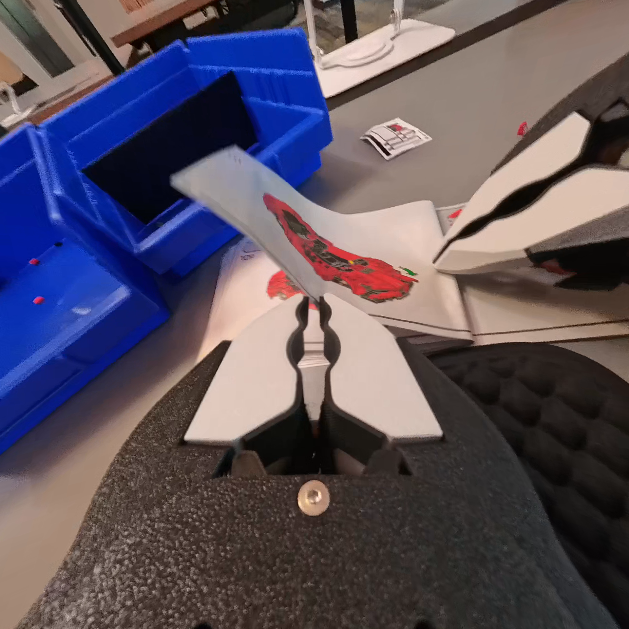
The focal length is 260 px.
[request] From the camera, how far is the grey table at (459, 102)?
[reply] approx. 29.2 centimetres
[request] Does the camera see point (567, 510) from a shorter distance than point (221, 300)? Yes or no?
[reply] yes
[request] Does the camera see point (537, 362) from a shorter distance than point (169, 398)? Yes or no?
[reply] no
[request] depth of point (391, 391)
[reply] approx. 7.5 centimetres
